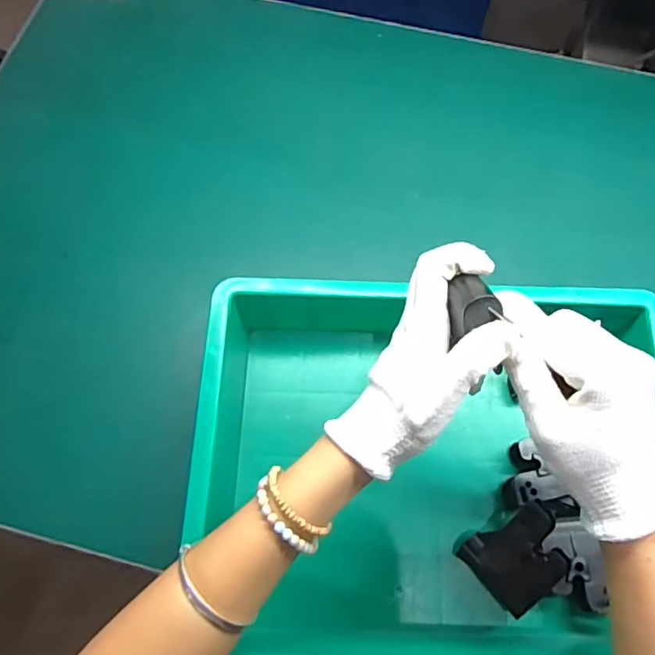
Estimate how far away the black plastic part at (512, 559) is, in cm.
40.6
